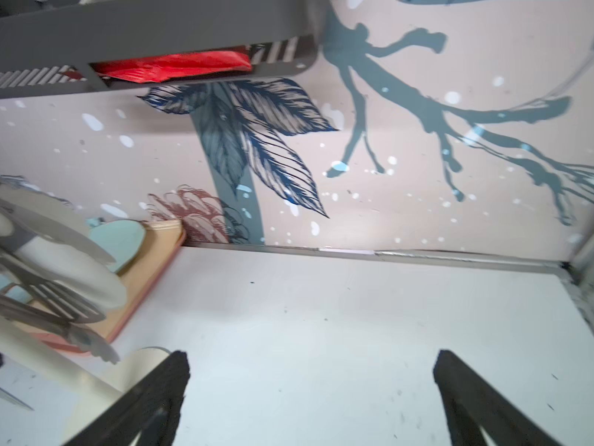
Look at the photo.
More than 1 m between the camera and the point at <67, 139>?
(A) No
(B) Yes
A
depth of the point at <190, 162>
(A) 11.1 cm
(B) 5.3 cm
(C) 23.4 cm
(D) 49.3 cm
D
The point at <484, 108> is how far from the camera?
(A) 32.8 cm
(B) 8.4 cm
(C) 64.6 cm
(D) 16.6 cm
A
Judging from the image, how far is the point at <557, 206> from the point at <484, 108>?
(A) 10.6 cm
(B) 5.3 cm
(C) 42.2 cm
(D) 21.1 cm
D
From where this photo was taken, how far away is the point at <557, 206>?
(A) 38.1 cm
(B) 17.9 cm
A
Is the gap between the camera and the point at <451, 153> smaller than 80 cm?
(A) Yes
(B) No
A
